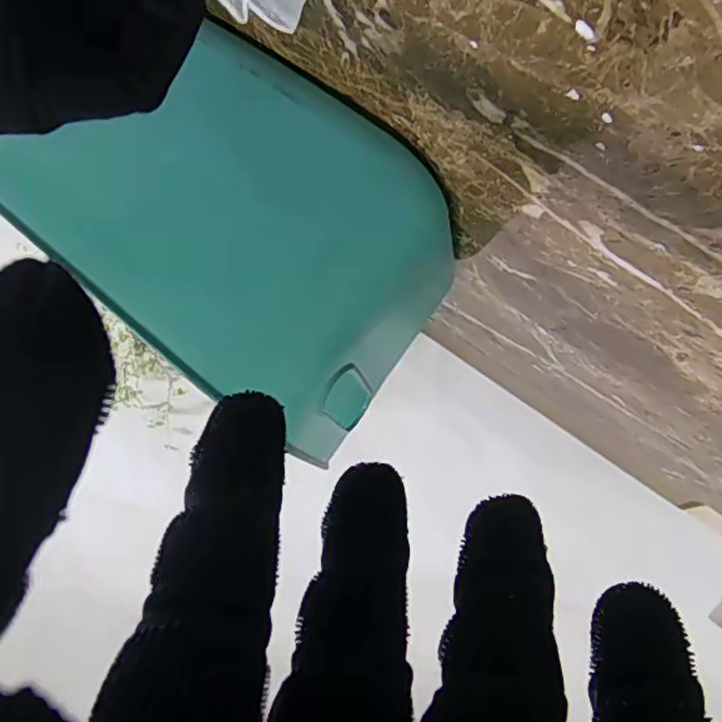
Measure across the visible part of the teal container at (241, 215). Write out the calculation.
Physical size ~ 14.3 cm
Edge pixels: (134, 329), (336, 99)
Size in the image = sqrt((336 - 134)**2 + (329 - 99)**2) = 306 px
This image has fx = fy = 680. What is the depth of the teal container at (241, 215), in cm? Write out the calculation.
Distance from the camera = focal length * physical size / size in the image = 680 * 14.3 / 306 = 31.8 cm
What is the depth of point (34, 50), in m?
0.20
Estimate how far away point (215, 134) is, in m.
0.33
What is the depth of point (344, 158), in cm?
31.2
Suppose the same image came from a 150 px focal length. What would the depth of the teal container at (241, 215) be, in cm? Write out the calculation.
Distance from the camera = focal length * physical size / size in the image = 150 * 14.3 / 306 = 7.0 cm
